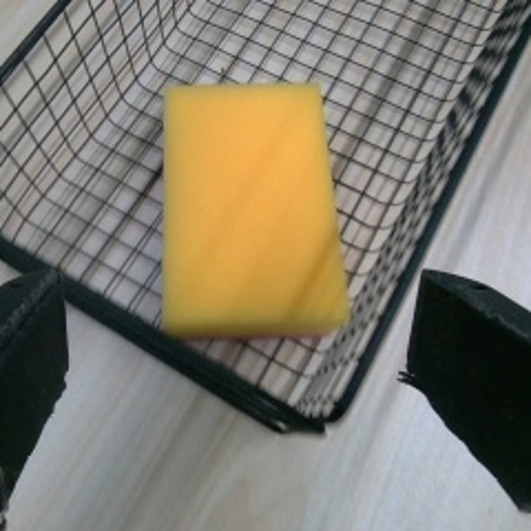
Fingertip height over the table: 0.098 m.
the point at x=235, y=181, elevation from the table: 0.035 m.
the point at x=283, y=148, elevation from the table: 0.035 m.
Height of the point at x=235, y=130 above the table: 0.036 m.
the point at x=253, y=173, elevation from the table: 0.035 m.
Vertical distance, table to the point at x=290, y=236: 0.035 m.
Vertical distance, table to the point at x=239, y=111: 0.036 m.
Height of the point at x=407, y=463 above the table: 0.000 m.
